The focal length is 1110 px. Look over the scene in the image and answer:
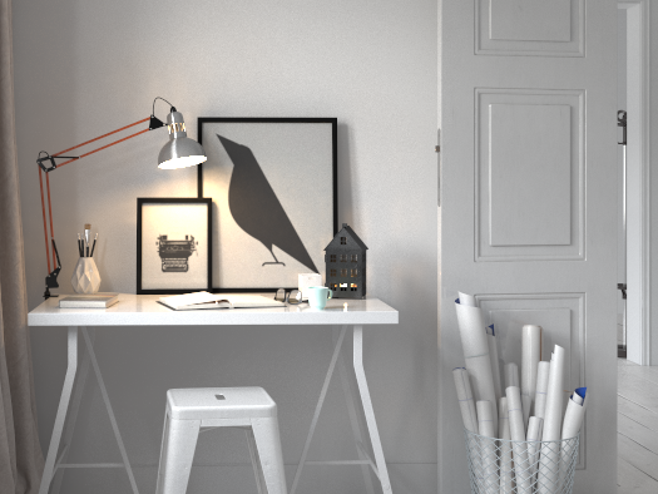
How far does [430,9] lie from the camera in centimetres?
398

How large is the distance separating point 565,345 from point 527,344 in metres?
0.20

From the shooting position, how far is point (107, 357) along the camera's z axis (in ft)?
12.8

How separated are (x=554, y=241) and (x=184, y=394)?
1465mm

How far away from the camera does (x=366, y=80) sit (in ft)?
13.0

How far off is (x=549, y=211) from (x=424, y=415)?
2.80 ft

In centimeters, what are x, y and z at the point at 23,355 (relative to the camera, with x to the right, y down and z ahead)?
(-100, 36, 359)

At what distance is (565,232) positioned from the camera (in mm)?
3996

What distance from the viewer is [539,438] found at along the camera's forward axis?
12.2ft

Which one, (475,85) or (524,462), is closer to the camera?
(524,462)

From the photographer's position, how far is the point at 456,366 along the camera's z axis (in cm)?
391

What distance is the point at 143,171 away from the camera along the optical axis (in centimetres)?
389

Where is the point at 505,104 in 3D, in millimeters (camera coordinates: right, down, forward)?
(615, -498, 3911)

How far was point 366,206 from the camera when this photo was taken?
4.00 metres

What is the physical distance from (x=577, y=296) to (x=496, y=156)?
58 cm

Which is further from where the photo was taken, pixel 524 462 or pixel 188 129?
pixel 188 129

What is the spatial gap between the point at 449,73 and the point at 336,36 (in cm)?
43

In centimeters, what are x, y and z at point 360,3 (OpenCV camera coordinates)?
(11, -87, 395)

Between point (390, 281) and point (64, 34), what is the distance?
1.45 metres

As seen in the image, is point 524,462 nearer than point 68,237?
Yes

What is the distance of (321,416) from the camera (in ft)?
13.2
